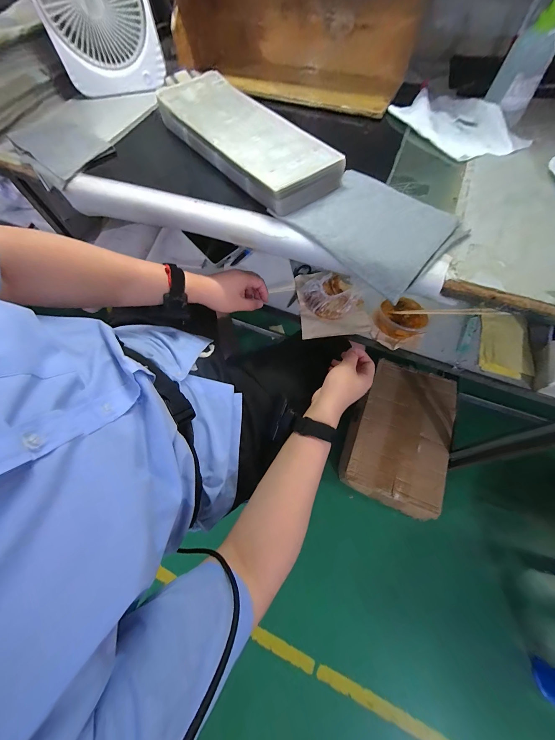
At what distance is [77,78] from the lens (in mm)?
562

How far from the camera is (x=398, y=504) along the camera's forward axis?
2.782ft

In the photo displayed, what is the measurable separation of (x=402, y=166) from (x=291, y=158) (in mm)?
190

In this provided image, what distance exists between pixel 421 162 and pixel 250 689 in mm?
1393

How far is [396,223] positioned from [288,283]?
242 millimetres

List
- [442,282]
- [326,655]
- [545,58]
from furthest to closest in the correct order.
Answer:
[326,655] → [545,58] → [442,282]

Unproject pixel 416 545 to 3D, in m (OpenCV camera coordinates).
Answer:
(0.464, 0.585, 0.889)

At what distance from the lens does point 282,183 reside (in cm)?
35.6

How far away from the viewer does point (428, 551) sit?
858mm

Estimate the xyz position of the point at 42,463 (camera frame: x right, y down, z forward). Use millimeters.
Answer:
(-163, 65, 185)

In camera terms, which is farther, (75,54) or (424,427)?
(424,427)

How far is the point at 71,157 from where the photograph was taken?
49.7cm

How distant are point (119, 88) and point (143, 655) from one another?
0.950m

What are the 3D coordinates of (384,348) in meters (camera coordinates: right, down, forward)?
(0.203, -0.041, 0.503)

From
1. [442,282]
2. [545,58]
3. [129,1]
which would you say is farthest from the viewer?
[129,1]

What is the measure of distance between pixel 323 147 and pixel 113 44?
1.824ft

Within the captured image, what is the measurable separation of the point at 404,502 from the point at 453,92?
1.007 meters

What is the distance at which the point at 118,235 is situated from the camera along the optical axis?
0.681m

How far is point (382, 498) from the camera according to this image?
0.866 metres

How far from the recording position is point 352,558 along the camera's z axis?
971mm

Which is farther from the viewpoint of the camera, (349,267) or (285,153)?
(285,153)

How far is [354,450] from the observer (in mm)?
891
